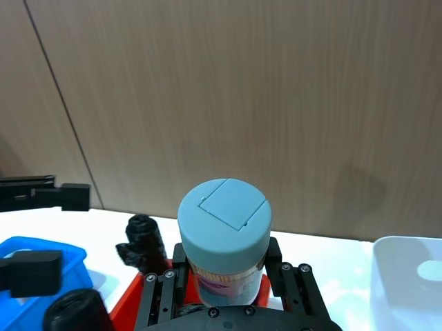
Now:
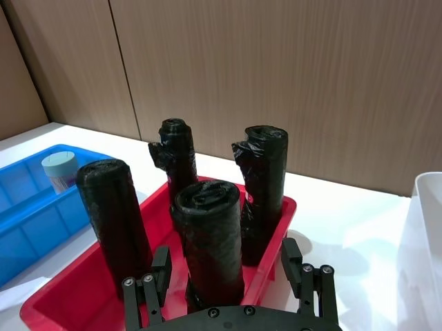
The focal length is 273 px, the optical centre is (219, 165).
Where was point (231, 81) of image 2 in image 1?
[189, 150]
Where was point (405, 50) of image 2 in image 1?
[341, 120]
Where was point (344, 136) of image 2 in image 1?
[302, 193]
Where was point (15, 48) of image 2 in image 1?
out of view
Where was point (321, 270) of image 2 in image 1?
on the gripper
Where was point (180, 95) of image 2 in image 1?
[140, 165]
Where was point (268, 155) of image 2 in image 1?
hidden
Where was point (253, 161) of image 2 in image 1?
hidden
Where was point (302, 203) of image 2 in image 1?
hidden
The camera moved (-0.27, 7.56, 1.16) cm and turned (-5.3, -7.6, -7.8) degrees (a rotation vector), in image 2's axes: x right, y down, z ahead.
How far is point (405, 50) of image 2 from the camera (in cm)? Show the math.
In image 1: (341, 120)
Lens distortion: small
Corrected for the turn = (341, 120) rotated by (5.3, 7.6, 7.8) degrees = (398, 111)
Parallax in y = 111 - 50 = 61 px
Pixels from centre = 111 - 165 = -54 px
Depth = (focal length × move down - pixels from centre × move ahead) / parallax = (273 × 7.56 - (-54) × 1.16) / 61 = (2063.88 - (-62.64)) / 61 = 2126.52 / 61 = 34.9 cm
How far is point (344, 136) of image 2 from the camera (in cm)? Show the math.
In image 1: (302, 193)
Lens distortion: small
Corrected for the turn = (302, 193) rotated by (5.3, 7.6, 7.8) degrees = (339, 182)
Parallax in y = 182 - 136 = 46 px
Pixels from centre = 182 - 165 = 17 px
Depth = (focal length × move down - pixels from centre × move ahead) / parallax = (273 × 7.56 - 17 × 1.16) / 46 = (2063.88 - 19.72) / 46 = 2044.16 / 46 = 44.4 cm
